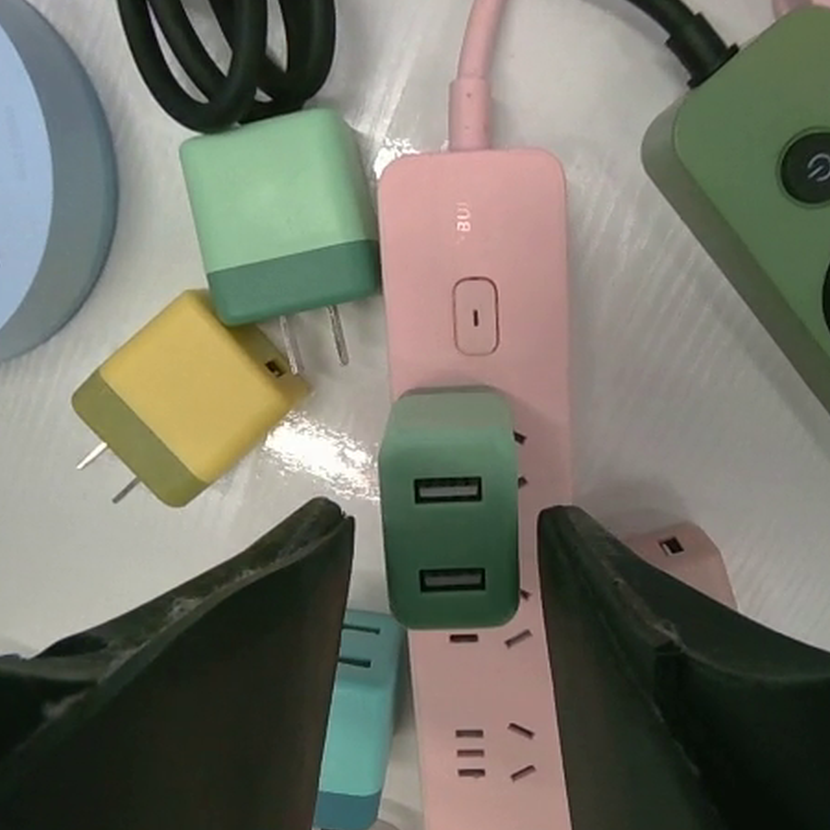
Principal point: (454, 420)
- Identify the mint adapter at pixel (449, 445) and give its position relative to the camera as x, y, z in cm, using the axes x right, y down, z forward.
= (-0.1, 0.5, 13.3)
